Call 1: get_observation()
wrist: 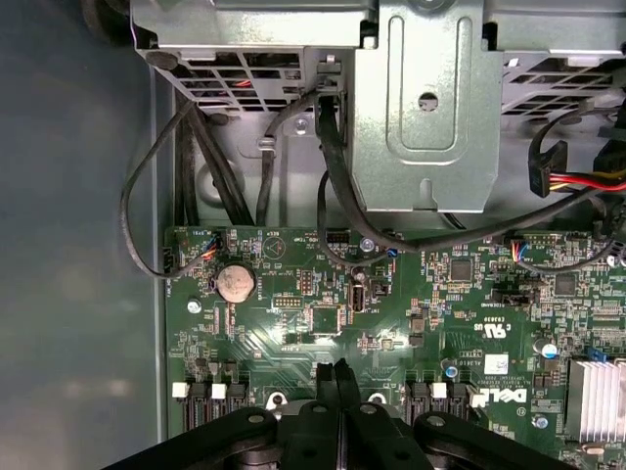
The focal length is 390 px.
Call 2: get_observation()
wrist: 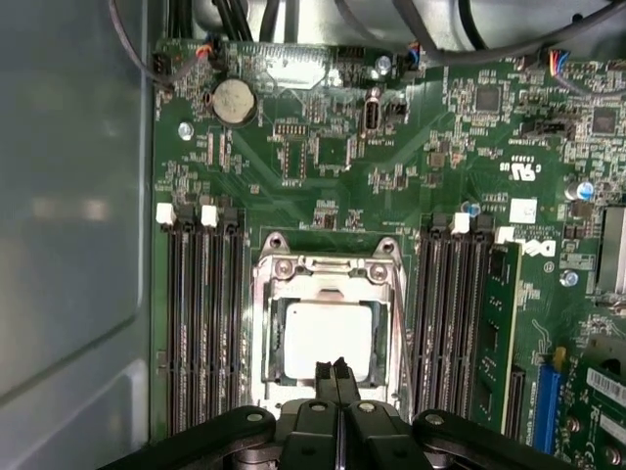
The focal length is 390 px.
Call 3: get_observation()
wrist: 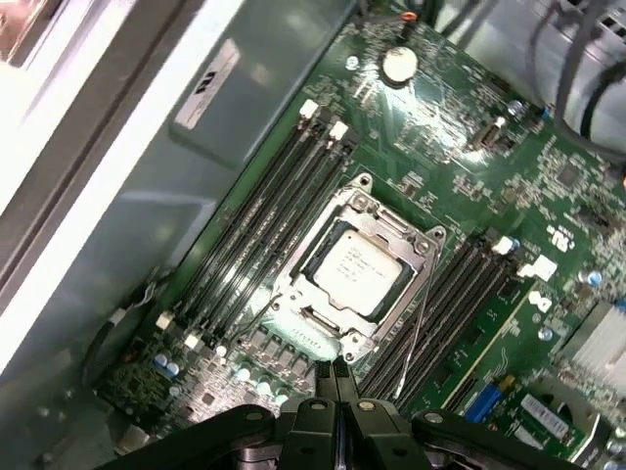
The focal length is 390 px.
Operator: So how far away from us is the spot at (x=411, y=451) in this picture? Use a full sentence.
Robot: From the lens, the spot at (x=411, y=451) is about 8.5 cm away.
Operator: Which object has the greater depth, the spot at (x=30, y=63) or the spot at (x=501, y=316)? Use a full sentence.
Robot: Between the spot at (x=30, y=63) and the spot at (x=501, y=316), the object deeper in the scene is the spot at (x=30, y=63).
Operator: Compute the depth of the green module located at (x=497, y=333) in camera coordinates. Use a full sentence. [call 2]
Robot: From the lens, the green module located at (x=497, y=333) is about 17.5 cm away.
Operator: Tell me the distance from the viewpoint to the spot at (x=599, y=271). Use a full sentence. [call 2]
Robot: Measured from the camera, the spot at (x=599, y=271) is 19.4 cm away.
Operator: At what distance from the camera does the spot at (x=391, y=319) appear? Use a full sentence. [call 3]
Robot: The image puts the spot at (x=391, y=319) at a depth of 24.0 cm.
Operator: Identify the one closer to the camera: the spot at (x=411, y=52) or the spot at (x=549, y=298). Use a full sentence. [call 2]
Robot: Looking at the spot at (x=411, y=52) and the spot at (x=549, y=298), the camera sits closer to the spot at (x=411, y=52).
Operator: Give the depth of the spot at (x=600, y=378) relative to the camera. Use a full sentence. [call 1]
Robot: From where the picture was taken, the spot at (x=600, y=378) is about 20.7 cm away.
